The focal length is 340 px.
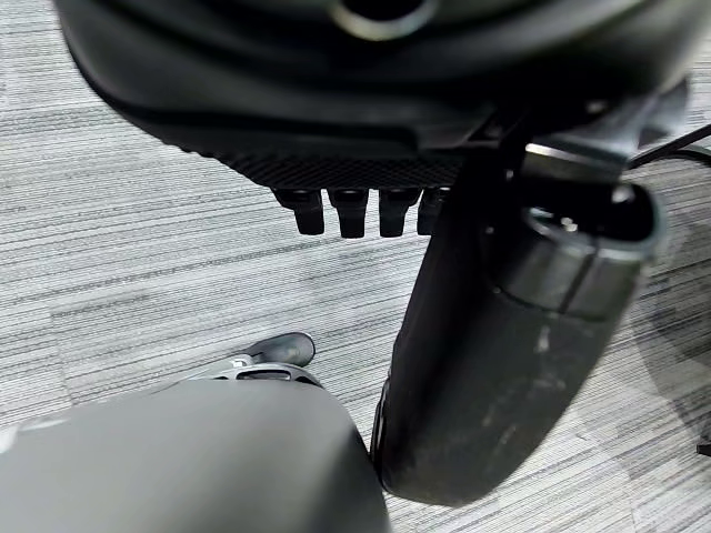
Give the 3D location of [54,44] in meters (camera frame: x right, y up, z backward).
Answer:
(-0.548, 0.409, -0.564)

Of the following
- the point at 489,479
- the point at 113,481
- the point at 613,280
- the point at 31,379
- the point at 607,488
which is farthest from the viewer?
the point at 607,488

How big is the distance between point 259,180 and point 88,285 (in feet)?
2.046

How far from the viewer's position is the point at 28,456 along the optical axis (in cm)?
12.3

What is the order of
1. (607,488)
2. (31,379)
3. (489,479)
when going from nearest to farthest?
(489,479) → (31,379) → (607,488)

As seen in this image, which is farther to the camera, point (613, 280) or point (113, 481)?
point (113, 481)

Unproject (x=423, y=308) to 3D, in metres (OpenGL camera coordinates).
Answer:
(0.009, -0.005, -0.061)

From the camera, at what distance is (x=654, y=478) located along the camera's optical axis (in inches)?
29.17

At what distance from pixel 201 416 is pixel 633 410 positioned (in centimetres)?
92.7

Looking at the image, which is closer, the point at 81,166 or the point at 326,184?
the point at 326,184

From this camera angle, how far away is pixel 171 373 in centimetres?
55.0

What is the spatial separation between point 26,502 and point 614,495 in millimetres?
951

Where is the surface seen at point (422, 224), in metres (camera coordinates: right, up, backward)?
(0.020, 0.022, -0.133)

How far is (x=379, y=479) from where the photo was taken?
0.096m

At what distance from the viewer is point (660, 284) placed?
0.808 meters

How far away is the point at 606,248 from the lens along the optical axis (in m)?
0.043

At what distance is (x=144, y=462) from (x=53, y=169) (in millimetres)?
650

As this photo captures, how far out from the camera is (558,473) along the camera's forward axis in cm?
68.8

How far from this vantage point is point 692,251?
86.7 centimetres

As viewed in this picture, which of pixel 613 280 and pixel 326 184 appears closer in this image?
pixel 613 280

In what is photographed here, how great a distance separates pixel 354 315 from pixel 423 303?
56.5 centimetres

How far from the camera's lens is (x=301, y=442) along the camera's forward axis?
0.110 metres

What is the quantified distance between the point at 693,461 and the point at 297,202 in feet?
3.614
